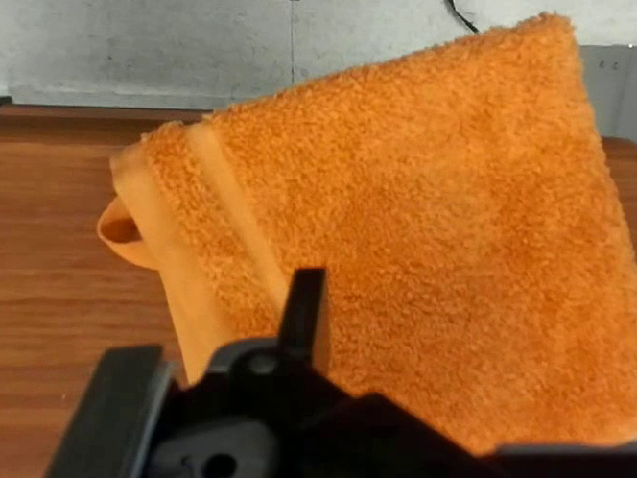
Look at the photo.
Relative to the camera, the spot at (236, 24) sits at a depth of 97.4 centimeters.
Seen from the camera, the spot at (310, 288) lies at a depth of 14.4 centimeters.
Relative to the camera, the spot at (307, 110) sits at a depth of 25.2 centimeters.
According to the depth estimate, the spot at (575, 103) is 25.0 centimeters from the camera.
